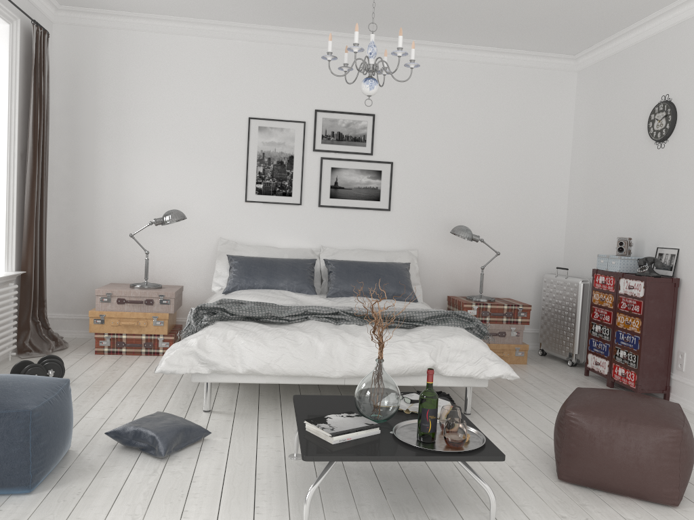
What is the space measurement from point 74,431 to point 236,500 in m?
1.23

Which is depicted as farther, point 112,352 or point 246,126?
point 246,126

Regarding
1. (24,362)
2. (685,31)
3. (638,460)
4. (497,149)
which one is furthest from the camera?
(497,149)

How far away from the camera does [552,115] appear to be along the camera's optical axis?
6.17 m

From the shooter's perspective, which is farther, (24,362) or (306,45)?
(306,45)

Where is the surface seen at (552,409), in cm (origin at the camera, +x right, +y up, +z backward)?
(142, -104, -415)

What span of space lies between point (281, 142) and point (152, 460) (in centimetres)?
359

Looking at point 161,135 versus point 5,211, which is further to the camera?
point 161,135

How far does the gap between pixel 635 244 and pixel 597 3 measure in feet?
6.45

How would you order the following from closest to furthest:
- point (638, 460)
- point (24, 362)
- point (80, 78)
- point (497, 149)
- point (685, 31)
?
1. point (638, 460)
2. point (24, 362)
3. point (685, 31)
4. point (80, 78)
5. point (497, 149)

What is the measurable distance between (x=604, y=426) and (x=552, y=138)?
4041 mm

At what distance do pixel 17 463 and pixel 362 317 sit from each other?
229 cm

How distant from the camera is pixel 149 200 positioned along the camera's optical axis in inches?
224

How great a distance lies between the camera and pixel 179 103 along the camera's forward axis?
5.67m

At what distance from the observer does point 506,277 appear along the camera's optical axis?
6.22 metres

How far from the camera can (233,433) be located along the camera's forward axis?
3.36m

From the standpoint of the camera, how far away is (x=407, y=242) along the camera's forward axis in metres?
6.05

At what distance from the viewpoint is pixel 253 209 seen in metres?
5.83

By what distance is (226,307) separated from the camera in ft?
13.0

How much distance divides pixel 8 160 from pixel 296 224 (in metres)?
2.50

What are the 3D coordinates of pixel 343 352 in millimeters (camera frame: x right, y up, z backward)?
(-19, -564, -3666)

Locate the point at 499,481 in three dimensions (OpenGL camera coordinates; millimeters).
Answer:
(739, -1073, -2905)

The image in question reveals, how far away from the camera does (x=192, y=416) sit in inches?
142
